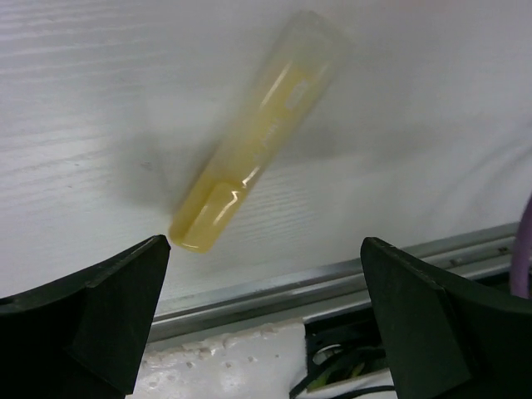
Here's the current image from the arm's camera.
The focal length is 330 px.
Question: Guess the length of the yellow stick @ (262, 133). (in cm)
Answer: 11.3 centimeters

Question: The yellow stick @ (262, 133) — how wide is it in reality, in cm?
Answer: 2.5 centimeters

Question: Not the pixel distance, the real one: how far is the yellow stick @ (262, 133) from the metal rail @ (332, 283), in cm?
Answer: 12.7 centimeters

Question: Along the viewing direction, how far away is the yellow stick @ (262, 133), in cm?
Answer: 14.1 centimeters

